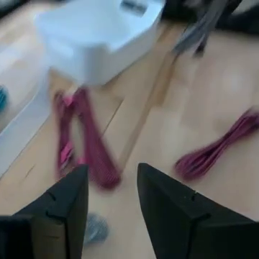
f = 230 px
Who's closer to the camera, the point at 11,70 or the point at 11,198?
a: the point at 11,198
b: the point at 11,70
a
What's the camera depth reading for the point at 170,171?
a: 42.1 cm
b: 29.0 cm
b
What distance is there between the point at 217,54 and the point at 11,198?
a: 76.2 cm
b: 44.1 cm
b
Need depth of the point at 192,65 from the camera.
a: 10.9 cm
b: 44.8 cm
c: 22.1 cm
d: 5.4 cm
b
Quick one: depth of the point at 68,185?
a: 20.0 cm
b: 12.5 cm
c: 7.8 cm
c
If you measured from the camera, would the point at 163,205 or the point at 217,54 be closer?
a: the point at 163,205
b: the point at 217,54
a
Not the pixel distance, the real one: how far is the point at 11,70 from the point at 68,185?
a: 80.0 cm
b: 26.2 cm
c: 55.1 cm
d: 38.0 cm
d
